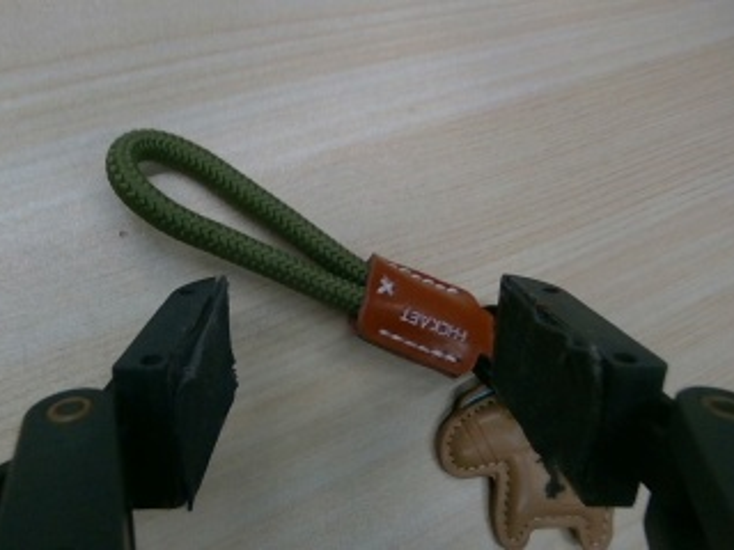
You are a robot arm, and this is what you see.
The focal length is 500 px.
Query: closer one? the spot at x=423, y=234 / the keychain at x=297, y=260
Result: keychain at x=297, y=260
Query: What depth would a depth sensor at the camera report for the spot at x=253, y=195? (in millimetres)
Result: 120
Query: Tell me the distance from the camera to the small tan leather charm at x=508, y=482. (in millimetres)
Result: 135
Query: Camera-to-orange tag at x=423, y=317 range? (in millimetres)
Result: 124
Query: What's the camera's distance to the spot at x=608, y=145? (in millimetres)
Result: 167
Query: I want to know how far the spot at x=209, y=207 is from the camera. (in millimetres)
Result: 123
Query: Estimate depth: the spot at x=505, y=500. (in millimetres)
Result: 135
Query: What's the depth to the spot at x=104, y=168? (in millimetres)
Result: 115
